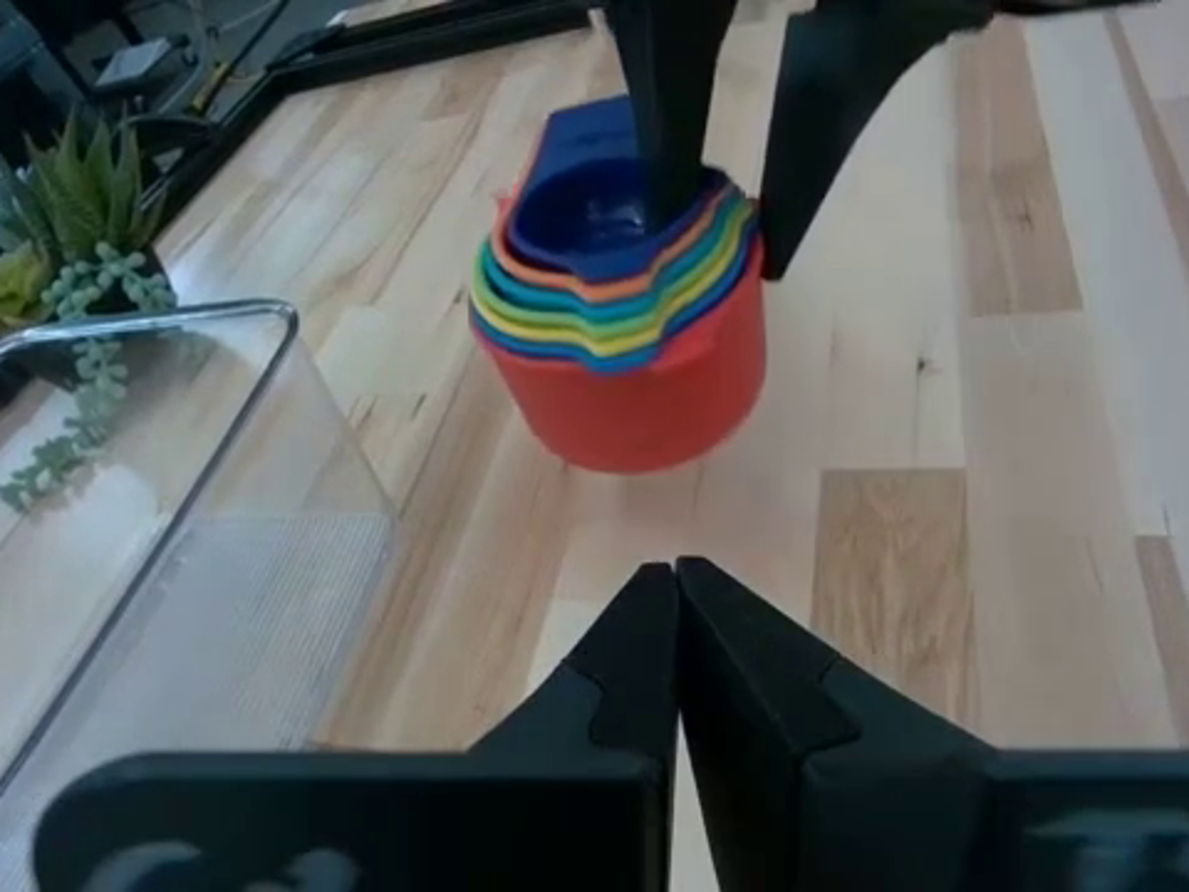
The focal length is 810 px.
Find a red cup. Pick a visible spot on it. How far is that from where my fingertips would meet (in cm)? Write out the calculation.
Where the fingertips would meet: pixel (669, 595), depth ≈ 11.0 cm
Red cup: pixel (627, 422), depth ≈ 20.8 cm
Forward = object depth - fingertip depth = 20.8 - 11.0 = 9.8 cm
Right of the fingertips ≈ -0.2 cm
Down from the fingertips ≈ -2.7 cm
Total distance = sqrt(forward^2 + right^2 + down^2) = sqrt(9.8^2 + (-0.2)^2 + (-2.7)^2) = 10.2 cm
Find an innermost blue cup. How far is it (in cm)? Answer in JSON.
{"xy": [578, 234], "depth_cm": 21.9}
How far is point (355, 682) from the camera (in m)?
0.274
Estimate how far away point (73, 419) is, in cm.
42.2
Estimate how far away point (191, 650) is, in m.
0.306
